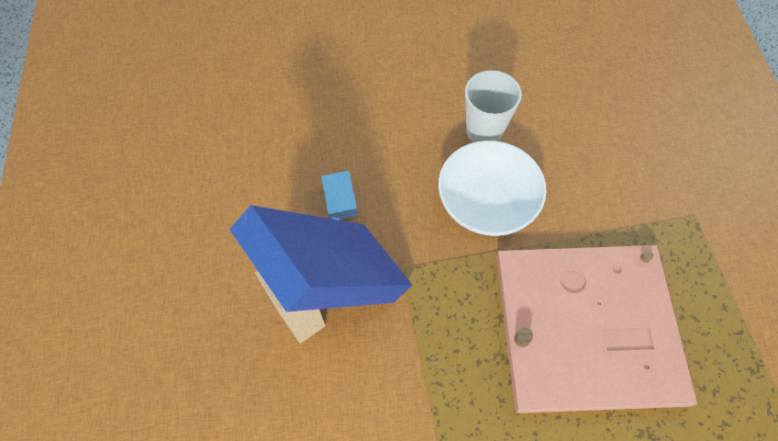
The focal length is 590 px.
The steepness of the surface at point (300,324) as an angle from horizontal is 90°.
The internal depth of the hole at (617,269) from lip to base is 4 mm.
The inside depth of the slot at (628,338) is 4 mm.
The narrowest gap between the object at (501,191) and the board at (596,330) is 21 mm.
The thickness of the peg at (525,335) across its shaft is 20 mm.
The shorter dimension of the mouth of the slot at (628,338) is 30 mm.
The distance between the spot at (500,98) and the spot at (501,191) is 142 mm.
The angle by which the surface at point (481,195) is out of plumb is 90°.
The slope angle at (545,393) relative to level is 0°.
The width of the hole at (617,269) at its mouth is 12 mm.
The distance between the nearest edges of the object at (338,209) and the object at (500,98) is 193 mm.
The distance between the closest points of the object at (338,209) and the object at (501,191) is 120 mm.
